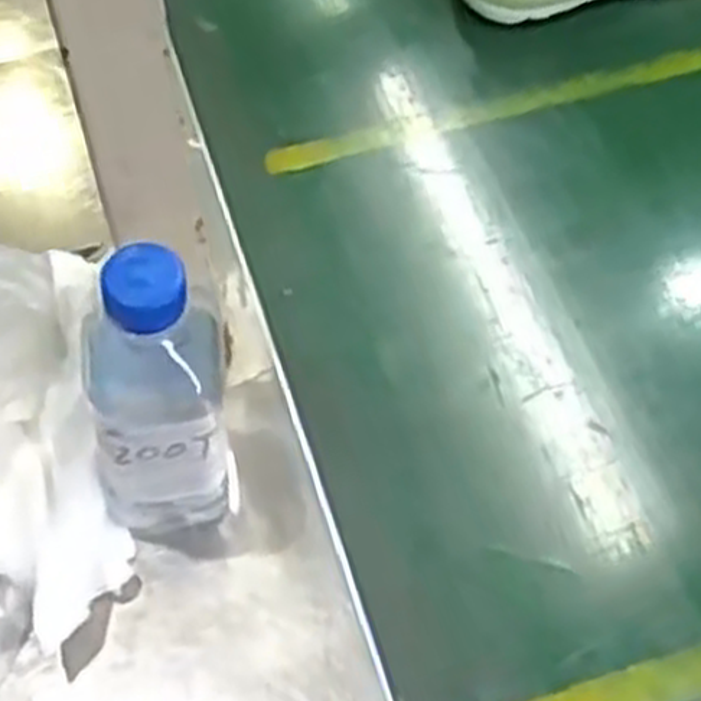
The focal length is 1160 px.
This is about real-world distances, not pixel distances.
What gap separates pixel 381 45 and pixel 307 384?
27.6 cm

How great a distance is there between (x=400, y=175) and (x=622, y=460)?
0.211 meters

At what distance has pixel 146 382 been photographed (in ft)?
1.699

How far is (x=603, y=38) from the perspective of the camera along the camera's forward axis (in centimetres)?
74.9

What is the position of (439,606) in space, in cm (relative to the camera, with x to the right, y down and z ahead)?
(4.0, 11.6, 55.1)

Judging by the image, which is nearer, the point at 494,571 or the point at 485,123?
the point at 494,571

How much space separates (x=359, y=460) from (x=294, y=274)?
0.380 ft

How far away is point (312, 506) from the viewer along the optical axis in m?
0.544

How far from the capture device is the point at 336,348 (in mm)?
630

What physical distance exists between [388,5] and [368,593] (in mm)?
421

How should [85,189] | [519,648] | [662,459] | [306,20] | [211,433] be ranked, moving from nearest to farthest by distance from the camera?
[211,433] < [519,648] < [662,459] < [306,20] < [85,189]

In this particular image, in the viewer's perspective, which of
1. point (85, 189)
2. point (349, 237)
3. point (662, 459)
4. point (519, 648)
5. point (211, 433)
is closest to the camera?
point (211, 433)

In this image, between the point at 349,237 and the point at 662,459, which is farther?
the point at 349,237

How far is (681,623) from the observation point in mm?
548

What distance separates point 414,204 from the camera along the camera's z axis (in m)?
0.676

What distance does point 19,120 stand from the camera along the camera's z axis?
805 millimetres

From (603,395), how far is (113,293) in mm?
289

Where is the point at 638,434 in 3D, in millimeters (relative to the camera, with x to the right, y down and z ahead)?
(143, 41, 602)

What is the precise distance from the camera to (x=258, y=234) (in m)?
0.658

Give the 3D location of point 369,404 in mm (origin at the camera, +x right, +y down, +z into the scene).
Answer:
(10, 27, 610)

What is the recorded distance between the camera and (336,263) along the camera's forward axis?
650mm

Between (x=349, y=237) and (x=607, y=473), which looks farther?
(x=349, y=237)

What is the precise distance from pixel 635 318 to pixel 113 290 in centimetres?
31.5
